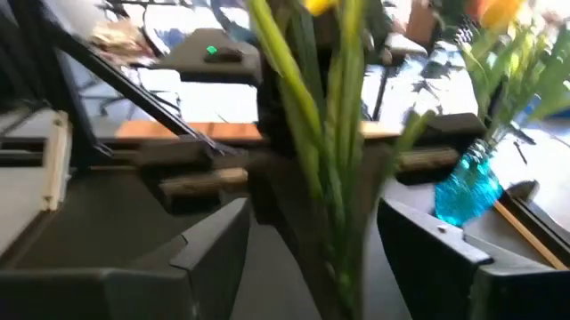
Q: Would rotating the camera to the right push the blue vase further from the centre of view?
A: no
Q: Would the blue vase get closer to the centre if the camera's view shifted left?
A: no
